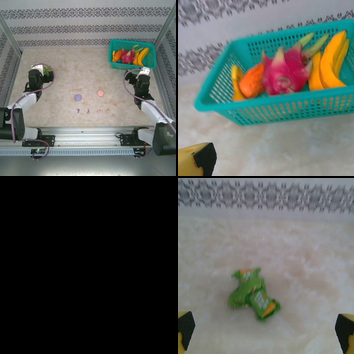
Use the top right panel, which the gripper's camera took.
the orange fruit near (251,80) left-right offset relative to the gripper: 8.6 centimetres left
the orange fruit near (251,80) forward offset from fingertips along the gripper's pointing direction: 26.7 centimetres
